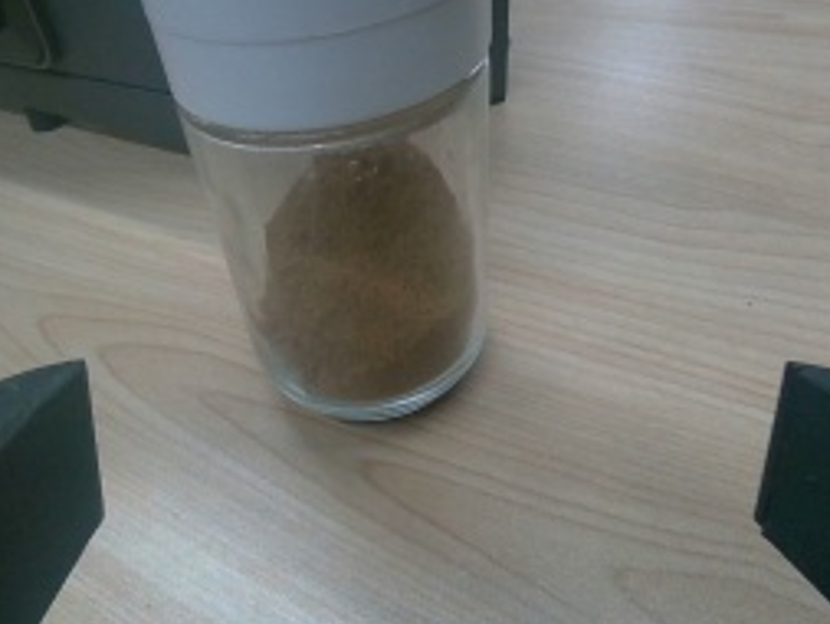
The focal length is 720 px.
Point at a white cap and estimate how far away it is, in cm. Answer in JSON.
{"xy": [313, 34], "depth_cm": 9.7}
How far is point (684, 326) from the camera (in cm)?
17.5
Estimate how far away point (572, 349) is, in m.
0.175
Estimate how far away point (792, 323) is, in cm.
17.1
